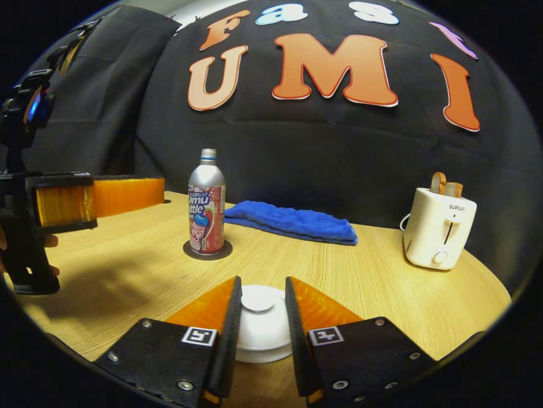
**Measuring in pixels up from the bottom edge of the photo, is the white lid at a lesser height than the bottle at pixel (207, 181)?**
Yes.

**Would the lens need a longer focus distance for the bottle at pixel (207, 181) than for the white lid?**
Yes.

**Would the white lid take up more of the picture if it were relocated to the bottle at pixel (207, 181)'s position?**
No.

